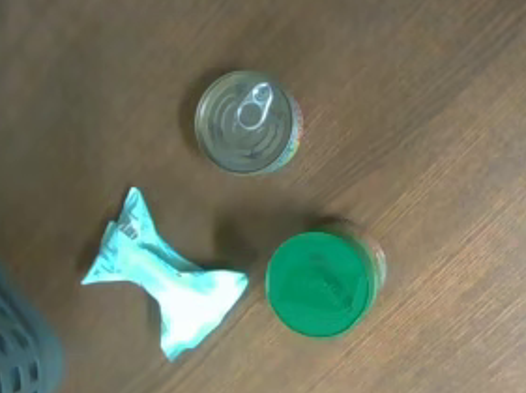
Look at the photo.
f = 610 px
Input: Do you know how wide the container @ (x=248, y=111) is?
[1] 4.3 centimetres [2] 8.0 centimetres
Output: 2
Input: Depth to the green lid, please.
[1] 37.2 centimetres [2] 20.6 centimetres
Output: 1
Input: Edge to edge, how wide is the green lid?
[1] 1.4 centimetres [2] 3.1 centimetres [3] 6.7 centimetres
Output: 3
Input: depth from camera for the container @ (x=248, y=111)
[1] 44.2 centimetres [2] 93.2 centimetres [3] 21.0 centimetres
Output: 1
